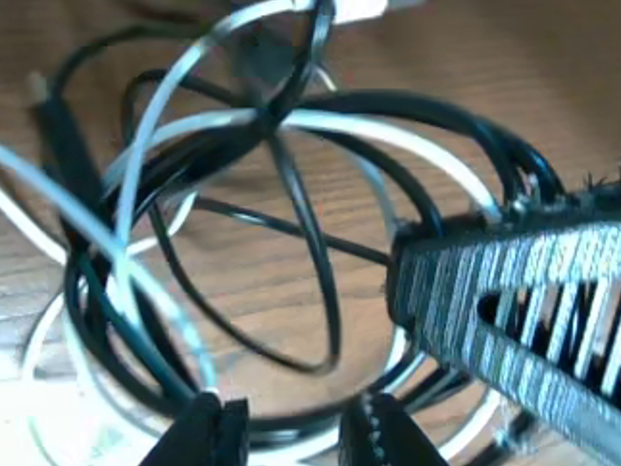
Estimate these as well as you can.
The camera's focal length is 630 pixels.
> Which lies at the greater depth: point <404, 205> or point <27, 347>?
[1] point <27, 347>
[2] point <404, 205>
[2]
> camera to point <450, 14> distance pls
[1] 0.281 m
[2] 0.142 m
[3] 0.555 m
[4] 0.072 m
[1]
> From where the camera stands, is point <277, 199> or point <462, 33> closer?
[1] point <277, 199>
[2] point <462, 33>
[1]
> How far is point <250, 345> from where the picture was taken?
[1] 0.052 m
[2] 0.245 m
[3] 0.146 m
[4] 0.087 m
[2]
